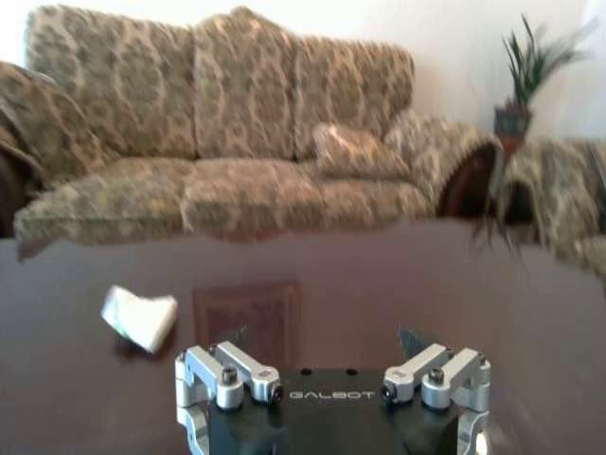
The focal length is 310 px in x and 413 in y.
> Compared with the spot at <527, 294>, is the spot at <509, 38> closer to the camera? Return a boolean.
False
> what depth is the spot at <181, 300> at
Roughly is fine.
0.6 m.
> For this image, determine the depth of the spot at <559, 104>. Roughly is fine.
2.5 m.
> How far does the spot at <457, 39> lie from the point of view of this shot? Roughly is fine.
2.2 m.
> what is distance of the spot at <480, 63> to the camera
Roughly is fine.
2.3 m.
